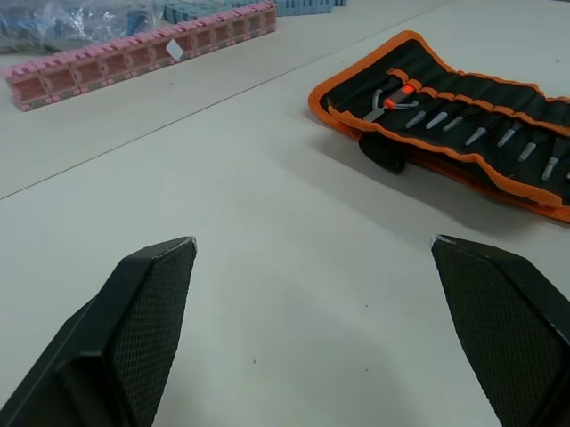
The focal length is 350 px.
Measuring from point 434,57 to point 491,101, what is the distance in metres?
0.086

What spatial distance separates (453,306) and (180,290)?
0.234 ft

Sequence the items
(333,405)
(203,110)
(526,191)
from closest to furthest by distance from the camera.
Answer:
(333,405)
(526,191)
(203,110)

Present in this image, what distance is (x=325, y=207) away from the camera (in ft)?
0.704

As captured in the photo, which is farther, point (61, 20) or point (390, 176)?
point (61, 20)

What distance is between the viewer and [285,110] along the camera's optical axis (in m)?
0.297

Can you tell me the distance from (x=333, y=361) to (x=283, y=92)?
0.826ft

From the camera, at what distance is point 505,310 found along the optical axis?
0.069m

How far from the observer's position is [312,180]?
0.233 meters

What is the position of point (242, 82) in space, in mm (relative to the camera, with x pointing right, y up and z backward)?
(-42, 128, -344)

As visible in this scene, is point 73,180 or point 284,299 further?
point 73,180

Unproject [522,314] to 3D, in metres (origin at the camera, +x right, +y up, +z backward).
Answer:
(0.044, -0.019, -0.065)

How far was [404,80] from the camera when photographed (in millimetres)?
300

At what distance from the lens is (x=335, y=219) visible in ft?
0.678

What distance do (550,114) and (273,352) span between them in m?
0.266

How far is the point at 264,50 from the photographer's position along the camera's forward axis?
405mm

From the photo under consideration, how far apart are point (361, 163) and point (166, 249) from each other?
185 millimetres

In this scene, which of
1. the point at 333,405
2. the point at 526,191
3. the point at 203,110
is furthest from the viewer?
the point at 203,110

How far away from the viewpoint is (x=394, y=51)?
1.059 ft

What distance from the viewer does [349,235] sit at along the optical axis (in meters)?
0.197

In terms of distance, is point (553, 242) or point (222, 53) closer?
point (553, 242)

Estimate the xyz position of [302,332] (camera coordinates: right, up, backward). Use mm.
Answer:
(7, -52, -150)

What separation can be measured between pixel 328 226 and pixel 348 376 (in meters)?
0.087
